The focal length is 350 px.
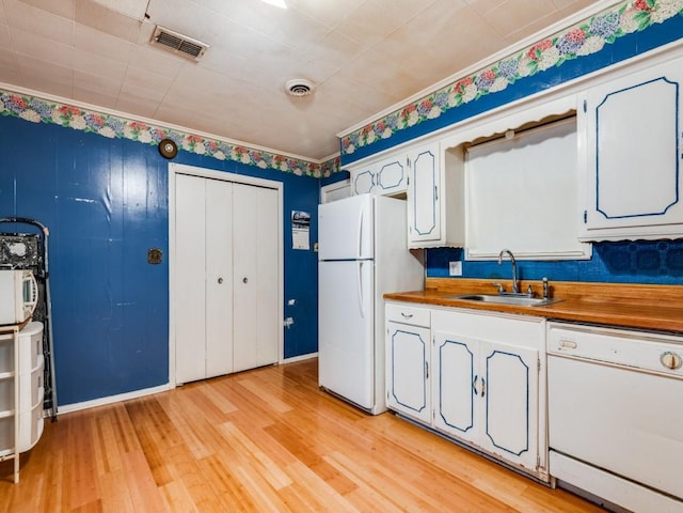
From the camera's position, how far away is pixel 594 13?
174 cm

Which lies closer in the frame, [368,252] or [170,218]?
[368,252]

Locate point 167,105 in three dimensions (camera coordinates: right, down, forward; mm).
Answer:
(-1401, -1212, 2781)

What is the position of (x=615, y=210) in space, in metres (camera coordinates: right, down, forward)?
(1.34, -0.23, 1.70)

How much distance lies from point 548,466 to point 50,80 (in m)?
3.83

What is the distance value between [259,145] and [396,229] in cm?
192

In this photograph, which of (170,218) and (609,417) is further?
(170,218)

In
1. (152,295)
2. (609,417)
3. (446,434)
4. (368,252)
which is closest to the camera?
(609,417)

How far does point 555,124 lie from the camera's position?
2.17 metres

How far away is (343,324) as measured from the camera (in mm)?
2830

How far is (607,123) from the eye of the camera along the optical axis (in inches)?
67.7

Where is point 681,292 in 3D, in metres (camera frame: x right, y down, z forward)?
(1.67, 0.18, 1.70)

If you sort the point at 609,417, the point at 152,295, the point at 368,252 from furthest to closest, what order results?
the point at 152,295
the point at 368,252
the point at 609,417

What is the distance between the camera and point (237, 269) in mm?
3605

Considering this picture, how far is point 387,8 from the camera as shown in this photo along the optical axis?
67.9 inches

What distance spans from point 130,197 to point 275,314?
6.00 ft

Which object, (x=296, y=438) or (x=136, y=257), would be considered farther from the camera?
(x=136, y=257)

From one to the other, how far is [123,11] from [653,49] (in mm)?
2531

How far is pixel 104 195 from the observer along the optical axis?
286cm

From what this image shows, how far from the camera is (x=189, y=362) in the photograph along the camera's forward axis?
10.8 feet

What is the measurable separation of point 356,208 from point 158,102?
177 cm

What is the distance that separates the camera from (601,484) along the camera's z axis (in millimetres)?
1533

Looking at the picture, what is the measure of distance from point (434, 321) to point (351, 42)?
1.74 meters
